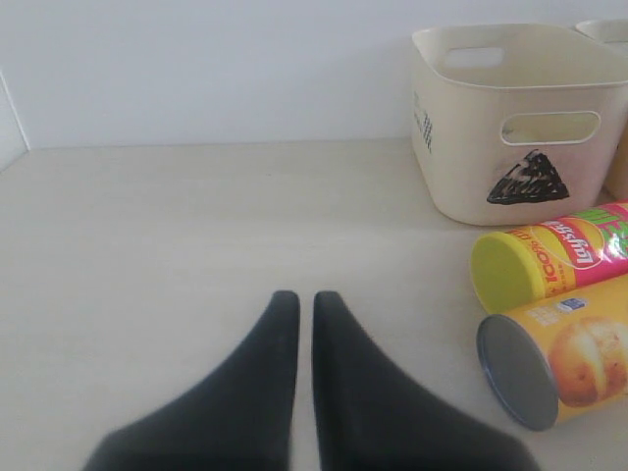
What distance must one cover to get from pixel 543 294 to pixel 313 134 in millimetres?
410

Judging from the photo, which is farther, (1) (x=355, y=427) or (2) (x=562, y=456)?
(2) (x=562, y=456)

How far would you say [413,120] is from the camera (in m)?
0.613

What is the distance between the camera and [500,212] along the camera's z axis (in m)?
0.463

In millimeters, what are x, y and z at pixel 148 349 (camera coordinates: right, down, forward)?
(-122, 102, 364)

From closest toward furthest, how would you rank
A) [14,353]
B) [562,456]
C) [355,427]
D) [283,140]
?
[355,427]
[562,456]
[14,353]
[283,140]

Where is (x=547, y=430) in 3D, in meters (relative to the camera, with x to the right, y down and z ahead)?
(0.141, 0.130, 0.294)

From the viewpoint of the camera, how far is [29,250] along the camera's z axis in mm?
480

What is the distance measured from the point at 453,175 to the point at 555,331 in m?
0.213

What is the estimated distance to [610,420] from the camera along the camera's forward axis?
0.973 feet

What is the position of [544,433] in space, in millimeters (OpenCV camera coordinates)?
(139, 132, 293)

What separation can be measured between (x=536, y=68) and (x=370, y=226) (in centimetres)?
30.7

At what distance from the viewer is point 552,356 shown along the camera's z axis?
26.7 centimetres

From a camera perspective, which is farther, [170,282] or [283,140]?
[283,140]

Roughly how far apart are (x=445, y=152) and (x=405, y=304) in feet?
0.516

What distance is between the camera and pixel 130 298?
413mm

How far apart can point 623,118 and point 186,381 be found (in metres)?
0.411

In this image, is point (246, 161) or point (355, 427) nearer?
point (355, 427)

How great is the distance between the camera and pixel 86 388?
33.8 cm

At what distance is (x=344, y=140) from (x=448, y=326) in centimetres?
36.1

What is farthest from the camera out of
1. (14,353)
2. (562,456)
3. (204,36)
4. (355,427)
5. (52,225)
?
(204,36)

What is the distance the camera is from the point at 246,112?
0.651m

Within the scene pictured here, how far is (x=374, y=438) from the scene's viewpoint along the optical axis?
57 mm
